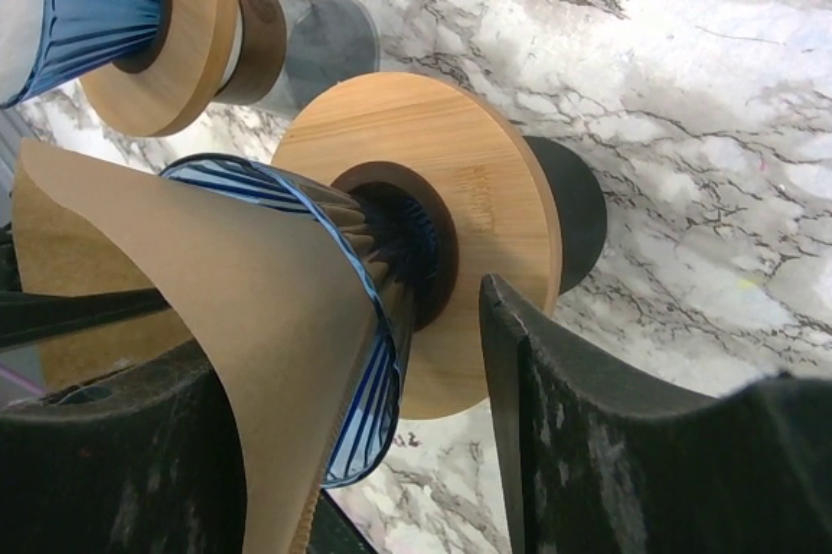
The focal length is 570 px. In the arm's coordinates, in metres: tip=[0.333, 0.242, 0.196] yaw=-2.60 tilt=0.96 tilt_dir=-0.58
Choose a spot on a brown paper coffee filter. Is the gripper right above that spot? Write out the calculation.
Brown paper coffee filter: at (270, 297)
Going straight down, the gripper lands at: (391, 285)
Error right in the image: about 0.004 m
Error up in the image: about 0.005 m, after correcting for the viewing angle (in raw pixels, the point is below the landing spot)
Image right, in the arm's axes = (cos(yaw), sin(yaw)) = (cos(-2.60), sin(-2.60)) = (-0.857, -0.516)
Image up, in the arm's axes = (-sin(yaw), cos(yaw)) = (0.516, -0.857)
Move = error right * image right + error up * image up = 0.004 * (-0.857, -0.516) + 0.005 * (0.516, -0.857) = (-0.001, -0.006) m
Target = tip + move = (0.333, 0.242) + (-0.001, -0.006) = (0.332, 0.236) m
Length of the move = sqrt((-0.001)^2 + (-0.006)^2) = 0.006 m
Lined up (within 0.02 m)? 0.006 < 0.02, so yes
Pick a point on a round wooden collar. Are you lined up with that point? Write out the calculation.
Round wooden collar: at (407, 120)
Going straight down, the gripper lands at: (391, 285)
Error right in the image: about -0.016 m, after correcting for the viewing angle (in raw pixels, the point is right of the landing spot)
Error up in the image: about 0.048 m
Image right, in the arm's axes = (cos(yaw), sin(yaw)) = (cos(-2.60), sin(-2.60)) = (-0.857, -0.516)
Image up, in the arm's axes = (-sin(yaw), cos(yaw)) = (0.516, -0.857)
Move = error right * image right + error up * image up = -0.016 * (-0.857, -0.516) + 0.048 * (0.516, -0.857) = (0.038, -0.033) m
Target = tip + move = (0.333, 0.242) + (0.038, -0.033) = (0.371, 0.209) m
Length of the move = sqrt(0.038^2 + (-0.033)^2) = 0.050 m
Lined up (within 0.02 m)? 0.050 >= 0.02, so no
